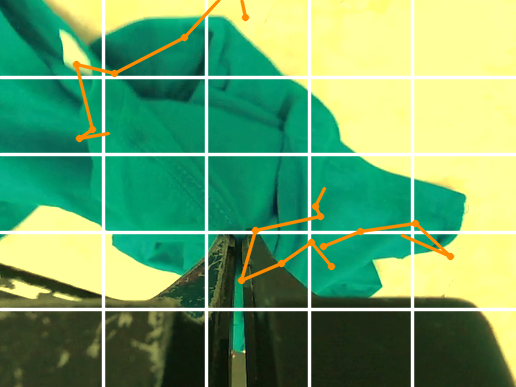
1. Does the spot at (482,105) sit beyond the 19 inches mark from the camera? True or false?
false
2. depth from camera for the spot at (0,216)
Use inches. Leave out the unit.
9.7
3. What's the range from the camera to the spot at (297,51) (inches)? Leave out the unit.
10.3
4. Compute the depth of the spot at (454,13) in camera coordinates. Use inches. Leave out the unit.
10.6
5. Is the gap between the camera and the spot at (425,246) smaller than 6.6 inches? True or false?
false
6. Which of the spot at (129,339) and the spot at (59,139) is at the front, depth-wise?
spot at (129,339)
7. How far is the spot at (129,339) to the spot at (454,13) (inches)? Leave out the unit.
12.7
